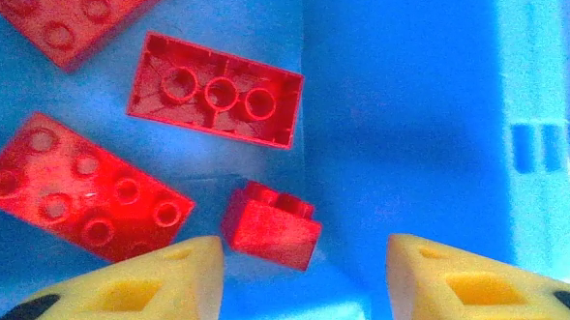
Robot, how far are your fingertips from the blue bin at (400, 26)?
Around 73 mm, I'd say.
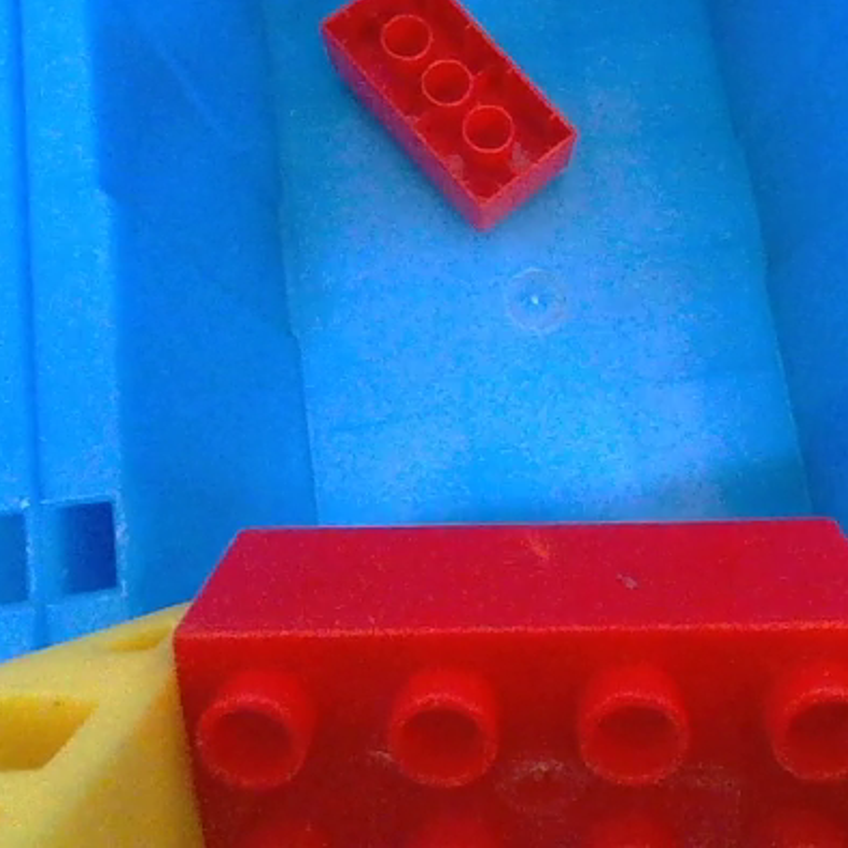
Robot, how far are your fingertips from the red brick at (539, 642)?
Around 21 mm, I'd say.
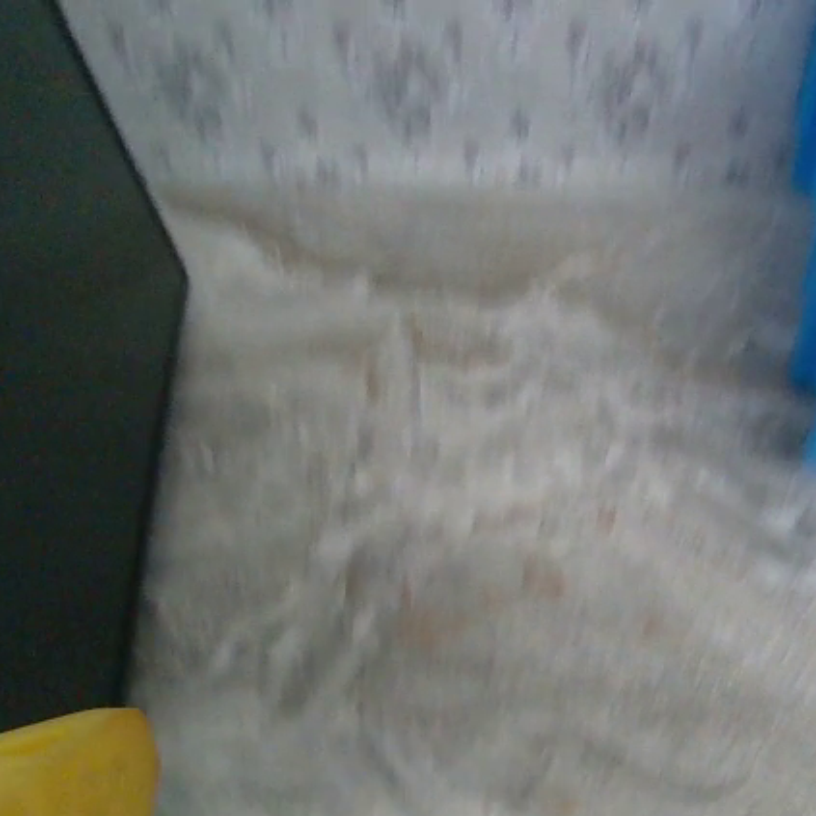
Robot, how far are your fingertips from the black case at (8, 386)?
Around 167 mm, I'd say.
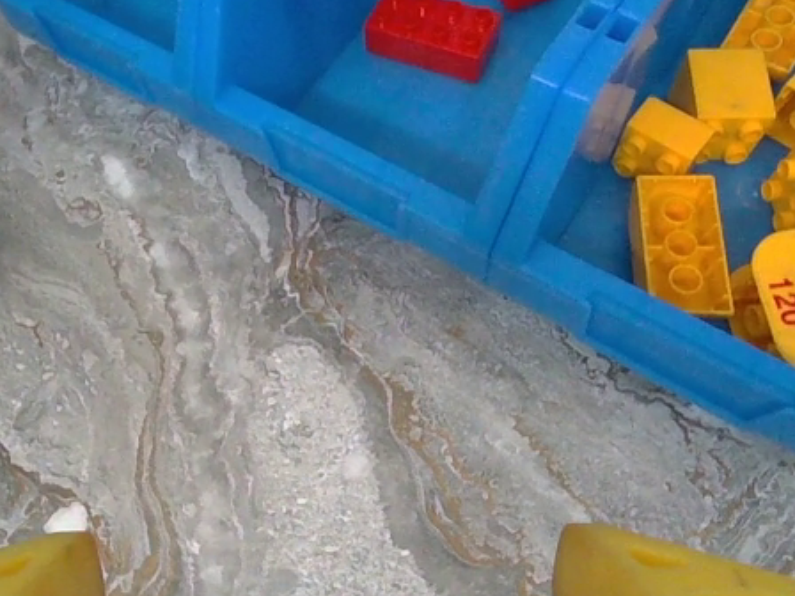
Robot, how far are your fingertips from the blue bin at (338, 167)?
Around 219 mm, I'd say.
